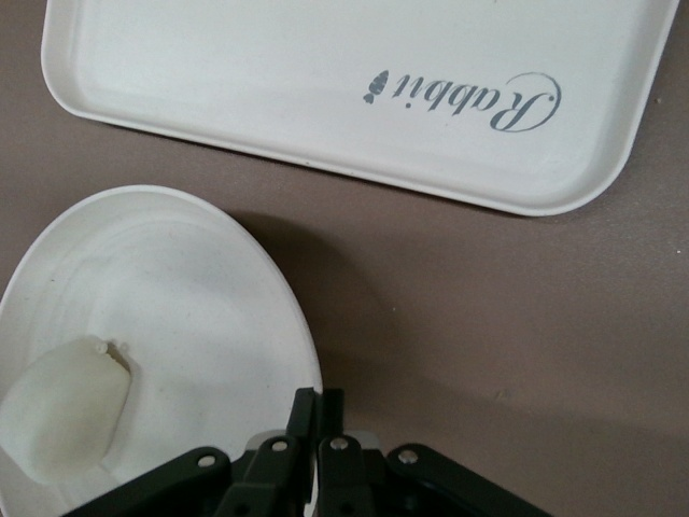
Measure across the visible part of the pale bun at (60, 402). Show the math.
Actual size ≈ 5.6 cm
Edge pixels: (28, 367), (106, 453)
Size in the image = sqrt((106 - 28)^2 + (453 - 367)^2) = 116 px
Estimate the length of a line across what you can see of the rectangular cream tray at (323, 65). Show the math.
Actual size ≈ 29.0 cm
Edge pixels: (64, 108), (644, 108)
Size in the image = 644 - 64 = 580 px
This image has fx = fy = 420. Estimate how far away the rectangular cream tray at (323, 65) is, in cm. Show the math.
Depth = focal length * actual size / size in the image = 420 * 29.0 / 580 = 21.0 cm
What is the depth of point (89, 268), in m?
0.219
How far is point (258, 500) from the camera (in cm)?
8.8
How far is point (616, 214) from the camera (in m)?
0.180
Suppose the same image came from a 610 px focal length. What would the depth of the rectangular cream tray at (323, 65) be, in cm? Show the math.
Depth = focal length * actual size / size in the image = 610 * 29.0 / 580 = 30.5 cm
